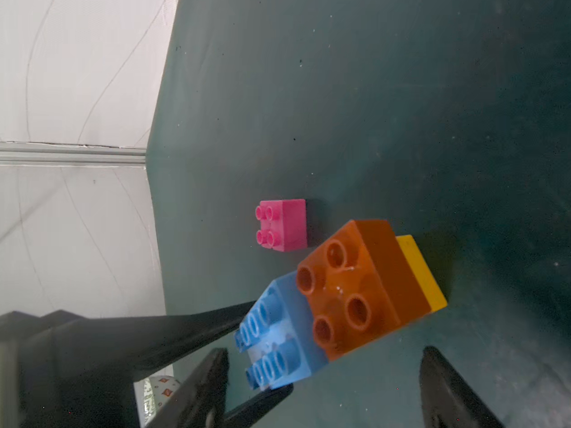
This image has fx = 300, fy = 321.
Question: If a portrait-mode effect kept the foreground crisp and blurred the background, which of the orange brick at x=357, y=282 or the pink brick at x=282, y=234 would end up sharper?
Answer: the orange brick

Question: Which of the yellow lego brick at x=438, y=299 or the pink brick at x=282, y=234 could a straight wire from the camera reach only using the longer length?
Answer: the pink brick

